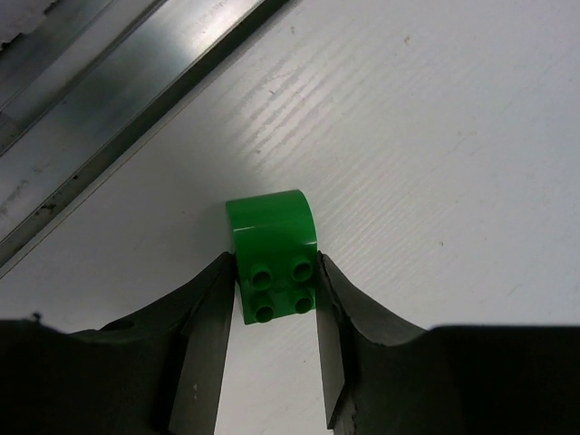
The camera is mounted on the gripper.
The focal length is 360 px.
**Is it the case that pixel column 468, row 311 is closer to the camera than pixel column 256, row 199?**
No

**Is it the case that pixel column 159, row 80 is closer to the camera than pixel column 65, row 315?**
Yes

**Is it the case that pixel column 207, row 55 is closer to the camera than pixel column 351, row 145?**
Yes

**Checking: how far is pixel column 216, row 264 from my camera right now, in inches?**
5.0 inches

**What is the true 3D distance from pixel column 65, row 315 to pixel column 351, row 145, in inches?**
5.2 inches

